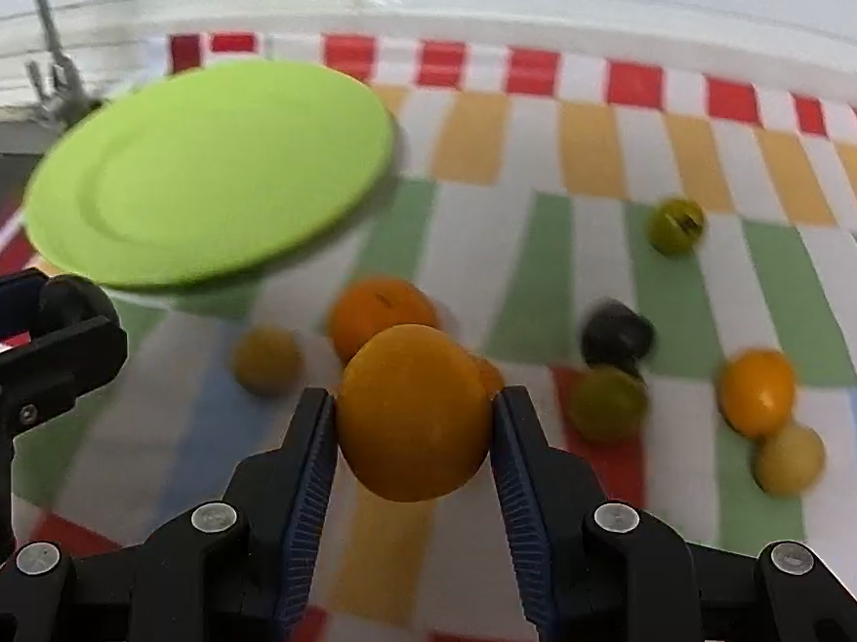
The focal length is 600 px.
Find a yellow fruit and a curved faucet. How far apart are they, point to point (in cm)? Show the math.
Yellow fruit: pixel (412, 392), depth ≈ 10.8 cm
Curved faucet: pixel (64, 101), depth ≈ 39.5 cm
Gap in the image plane ≈ 29.8 cm
Depth gap = 39.5 - 10.8 = 28.7 cm
Total distance = √(gap in the image plane² + depth gap²) = √(29.8² + 28.7²) = 41.4 cm
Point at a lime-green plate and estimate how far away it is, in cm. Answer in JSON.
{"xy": [206, 173], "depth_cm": 33.2}
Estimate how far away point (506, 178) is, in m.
0.327
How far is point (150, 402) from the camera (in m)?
0.221
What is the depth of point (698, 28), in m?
0.381
